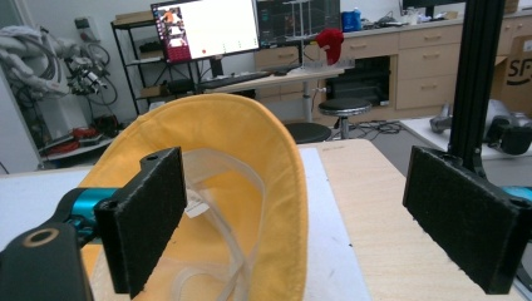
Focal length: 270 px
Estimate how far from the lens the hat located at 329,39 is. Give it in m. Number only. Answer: 1.54
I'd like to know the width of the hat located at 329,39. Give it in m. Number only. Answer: 0.11
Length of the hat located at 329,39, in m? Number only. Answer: 0.18
